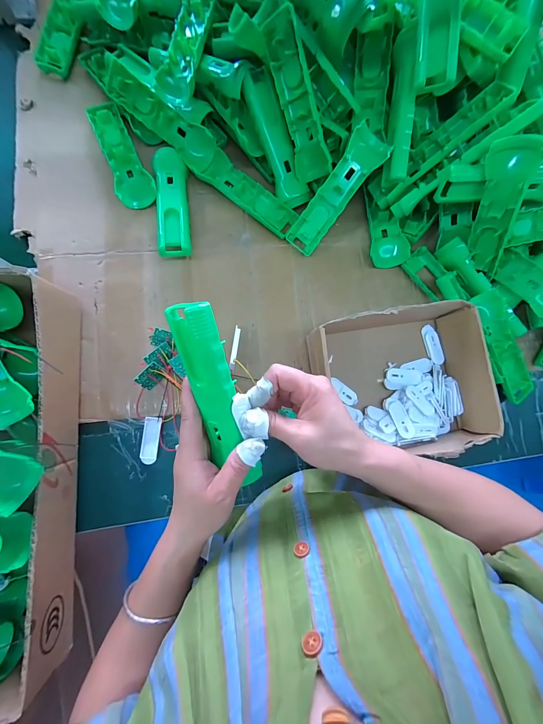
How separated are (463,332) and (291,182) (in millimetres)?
312

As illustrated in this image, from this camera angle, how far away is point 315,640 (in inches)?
6.89

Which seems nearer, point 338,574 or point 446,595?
point 446,595

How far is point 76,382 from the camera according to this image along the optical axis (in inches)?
14.25

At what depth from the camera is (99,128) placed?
421mm

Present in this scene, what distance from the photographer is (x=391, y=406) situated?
399mm

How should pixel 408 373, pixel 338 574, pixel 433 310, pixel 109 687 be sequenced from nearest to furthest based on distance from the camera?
pixel 338 574 < pixel 109 687 < pixel 433 310 < pixel 408 373

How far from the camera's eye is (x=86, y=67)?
0.436 meters

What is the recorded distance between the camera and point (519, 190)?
32.4 cm

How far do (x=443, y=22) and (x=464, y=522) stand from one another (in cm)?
49.8

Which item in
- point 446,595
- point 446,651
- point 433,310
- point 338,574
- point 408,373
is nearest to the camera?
point 446,651

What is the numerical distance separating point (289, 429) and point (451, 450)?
0.236m

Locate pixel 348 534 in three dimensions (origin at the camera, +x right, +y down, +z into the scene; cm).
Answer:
(6.2, 13.8, 23.5)

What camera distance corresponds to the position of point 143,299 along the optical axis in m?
0.395

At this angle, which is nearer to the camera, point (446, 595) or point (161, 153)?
point (446, 595)

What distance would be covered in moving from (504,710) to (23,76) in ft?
2.679

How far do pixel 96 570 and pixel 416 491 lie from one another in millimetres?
776

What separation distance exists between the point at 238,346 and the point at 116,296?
0.583 feet

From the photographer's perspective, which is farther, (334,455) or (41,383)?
(41,383)

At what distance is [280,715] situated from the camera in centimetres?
15.2

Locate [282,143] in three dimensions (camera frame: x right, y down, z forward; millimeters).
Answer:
(14, -296, 398)

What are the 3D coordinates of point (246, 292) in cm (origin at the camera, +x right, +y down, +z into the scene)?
(-3.5, -9.7, 41.1)

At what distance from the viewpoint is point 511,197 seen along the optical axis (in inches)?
13.13
